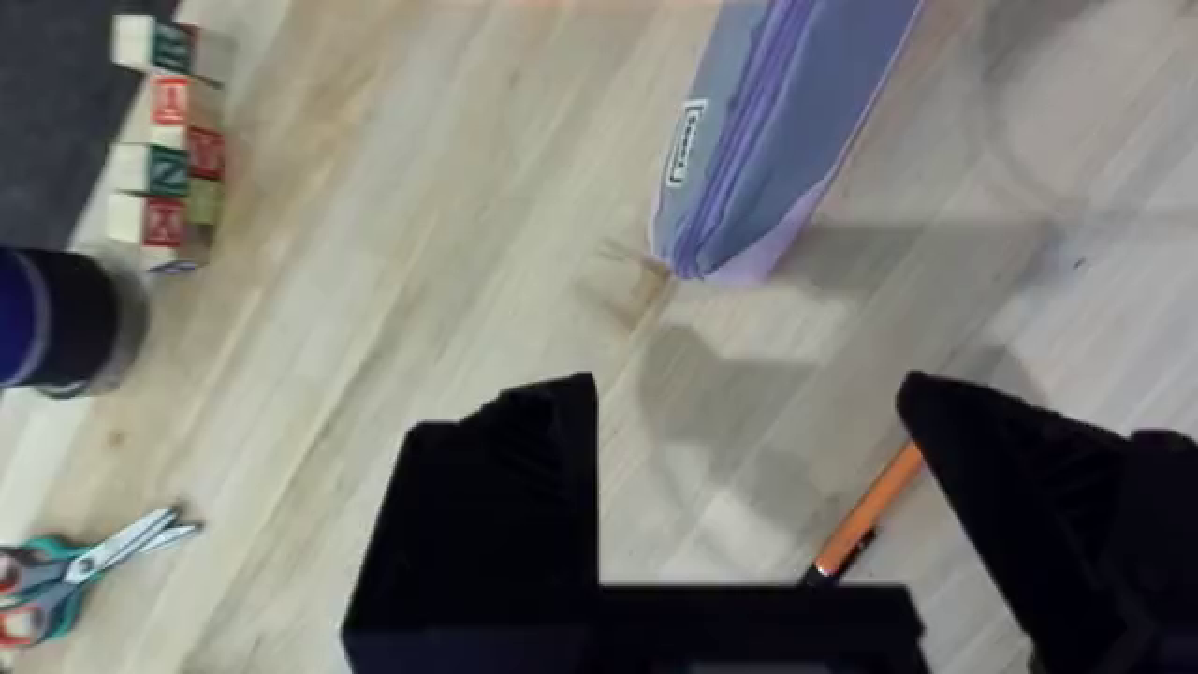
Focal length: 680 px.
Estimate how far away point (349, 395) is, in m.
0.450
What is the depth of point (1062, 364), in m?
0.317
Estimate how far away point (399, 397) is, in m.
0.437
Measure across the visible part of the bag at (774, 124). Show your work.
Actual span ≈ 7.8 cm
Opposite edges: (693, 84), (843, 159)
Span in the image = √((843 - 693)² + (159 - 84)²) = 168 px
